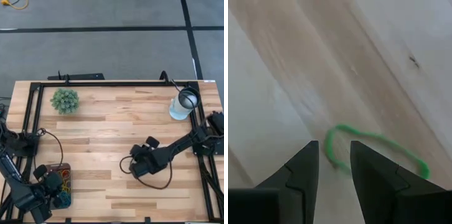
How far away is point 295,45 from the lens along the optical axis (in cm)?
13.4

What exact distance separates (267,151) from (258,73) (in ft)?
0.158

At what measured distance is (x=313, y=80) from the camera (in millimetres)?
133

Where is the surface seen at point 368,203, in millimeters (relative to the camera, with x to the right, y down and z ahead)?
(11, 36, 82)

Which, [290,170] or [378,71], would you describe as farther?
[378,71]

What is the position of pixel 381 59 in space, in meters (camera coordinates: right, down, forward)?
(0.030, -0.040, 0.157)

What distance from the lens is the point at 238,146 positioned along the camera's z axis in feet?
0.357

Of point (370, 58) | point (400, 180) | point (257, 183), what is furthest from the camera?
point (370, 58)

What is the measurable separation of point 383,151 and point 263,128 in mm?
81

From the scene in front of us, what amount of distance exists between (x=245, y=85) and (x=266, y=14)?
0.052 metres

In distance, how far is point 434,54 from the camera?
177 mm

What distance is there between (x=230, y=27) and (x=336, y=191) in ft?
0.401

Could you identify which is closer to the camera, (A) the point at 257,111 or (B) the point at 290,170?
(B) the point at 290,170

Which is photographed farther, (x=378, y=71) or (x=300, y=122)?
(x=378, y=71)

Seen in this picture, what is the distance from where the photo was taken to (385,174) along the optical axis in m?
0.070

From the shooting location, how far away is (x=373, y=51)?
15.6 centimetres

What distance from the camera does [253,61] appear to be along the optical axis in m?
0.121

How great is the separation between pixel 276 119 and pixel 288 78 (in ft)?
0.091

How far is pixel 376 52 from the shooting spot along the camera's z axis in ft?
0.514

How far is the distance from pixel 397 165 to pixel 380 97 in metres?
0.078

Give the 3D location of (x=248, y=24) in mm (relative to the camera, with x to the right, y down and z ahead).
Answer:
(-60, -57, 125)

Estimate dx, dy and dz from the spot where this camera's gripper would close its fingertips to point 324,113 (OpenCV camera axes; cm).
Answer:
(-0.8, -1.8, 2.2)

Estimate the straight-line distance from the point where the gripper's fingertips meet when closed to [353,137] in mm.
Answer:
29

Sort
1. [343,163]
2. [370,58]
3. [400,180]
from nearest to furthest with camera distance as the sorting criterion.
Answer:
[400,180] → [343,163] → [370,58]

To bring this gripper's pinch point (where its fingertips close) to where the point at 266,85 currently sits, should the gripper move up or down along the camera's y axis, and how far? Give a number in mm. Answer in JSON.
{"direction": "up", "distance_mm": 36}

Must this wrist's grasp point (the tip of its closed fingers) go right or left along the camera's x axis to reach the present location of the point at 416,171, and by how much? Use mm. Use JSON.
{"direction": "right", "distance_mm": 56}

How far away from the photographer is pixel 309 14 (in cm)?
14.2
